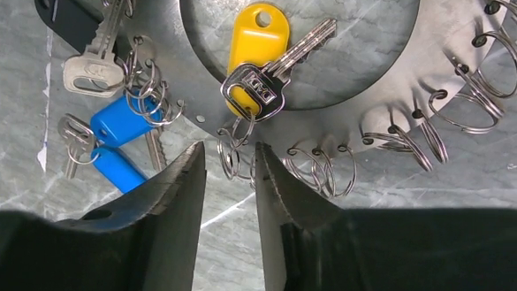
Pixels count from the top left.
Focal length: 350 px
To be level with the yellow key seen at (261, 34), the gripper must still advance 1.1 inches.
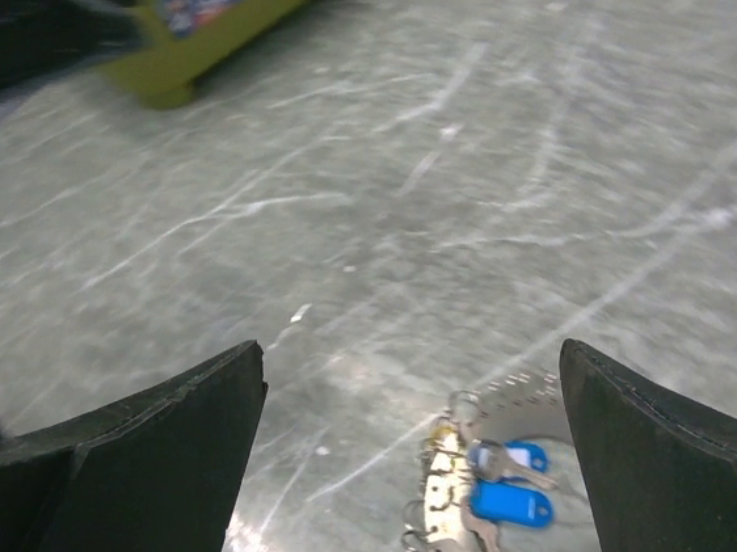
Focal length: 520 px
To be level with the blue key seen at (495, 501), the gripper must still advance 0.7 inches.
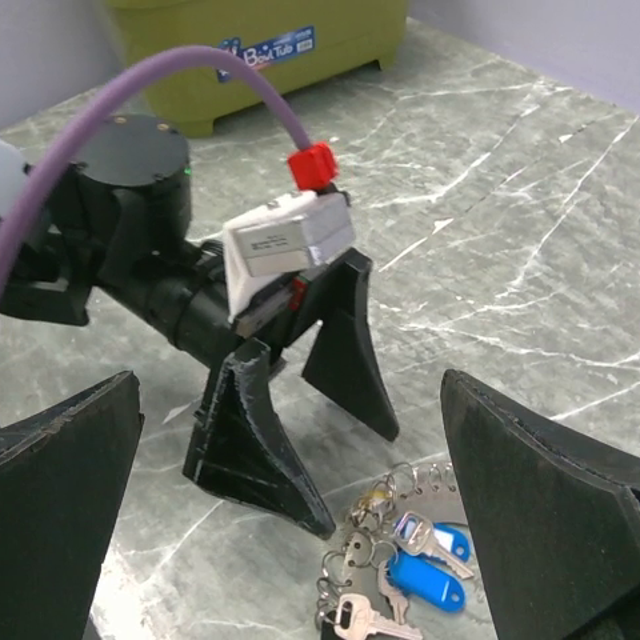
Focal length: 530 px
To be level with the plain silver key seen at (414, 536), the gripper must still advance 1.1 inches.
